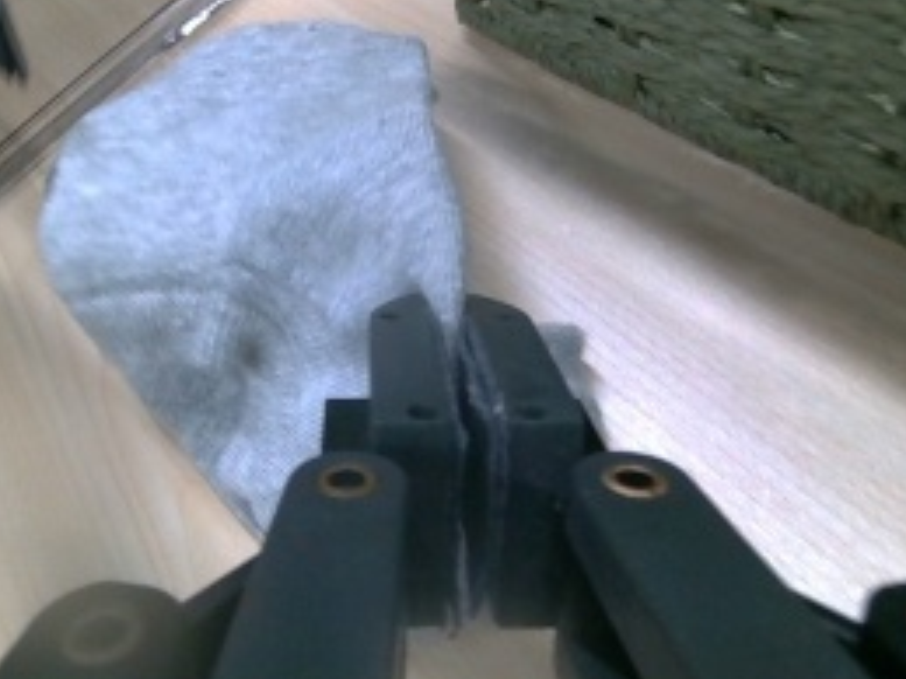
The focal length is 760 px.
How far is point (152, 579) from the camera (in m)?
0.159
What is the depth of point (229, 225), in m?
0.136
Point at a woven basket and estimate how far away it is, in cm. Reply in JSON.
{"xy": [865, 40], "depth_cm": 11.3}
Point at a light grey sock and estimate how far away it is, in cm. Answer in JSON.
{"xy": [250, 215], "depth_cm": 13.6}
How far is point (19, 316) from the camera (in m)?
0.214
